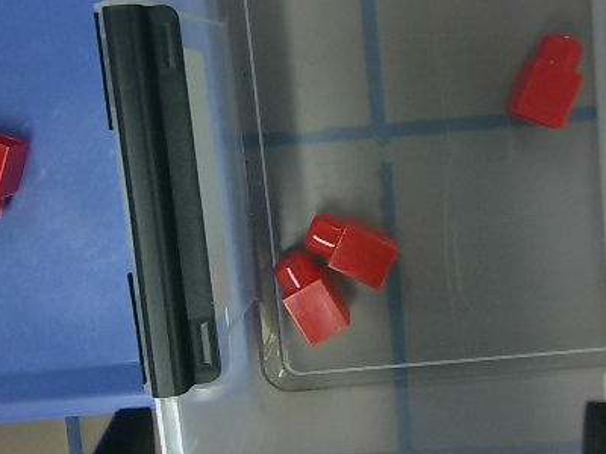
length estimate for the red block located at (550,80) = 0.058 m
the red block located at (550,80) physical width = 0.035 m
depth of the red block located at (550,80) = 0.429 m
